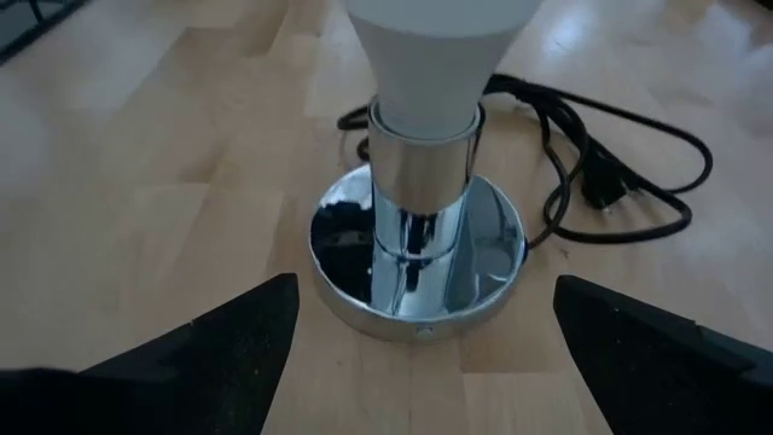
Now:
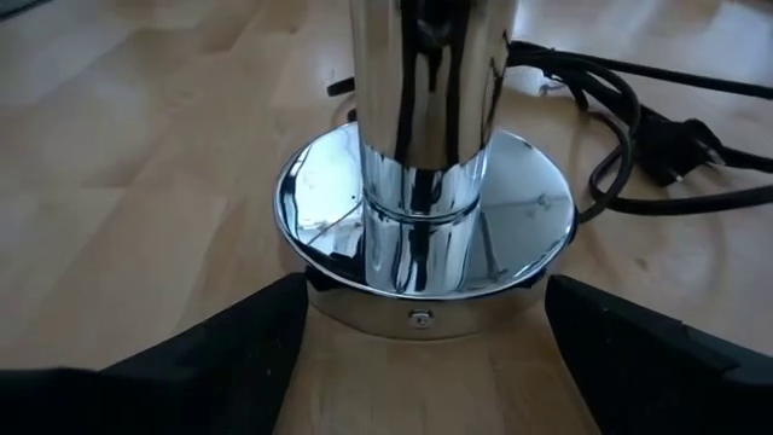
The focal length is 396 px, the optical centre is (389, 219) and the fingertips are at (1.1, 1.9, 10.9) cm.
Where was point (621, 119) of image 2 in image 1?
[574, 144]
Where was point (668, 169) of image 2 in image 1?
[600, 199]
